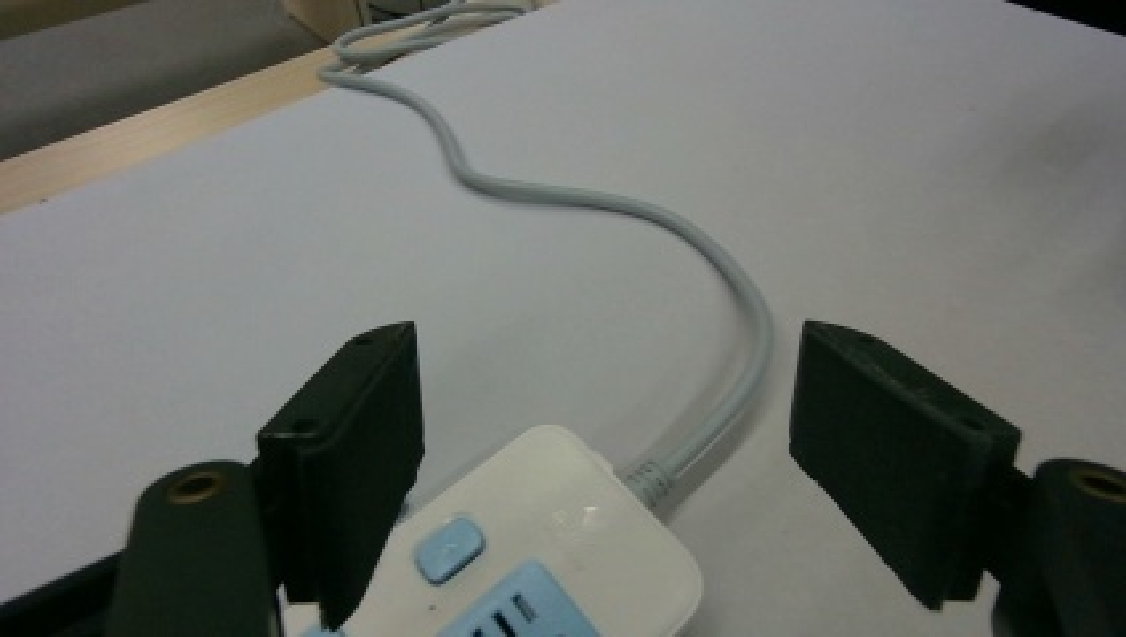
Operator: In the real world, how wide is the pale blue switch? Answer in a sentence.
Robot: It's about 0.5 inches across.
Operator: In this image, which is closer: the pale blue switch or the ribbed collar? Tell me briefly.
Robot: The pale blue switch, by the look of it.
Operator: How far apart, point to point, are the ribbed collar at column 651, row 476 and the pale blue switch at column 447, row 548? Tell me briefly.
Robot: About 2.6 inches apart.
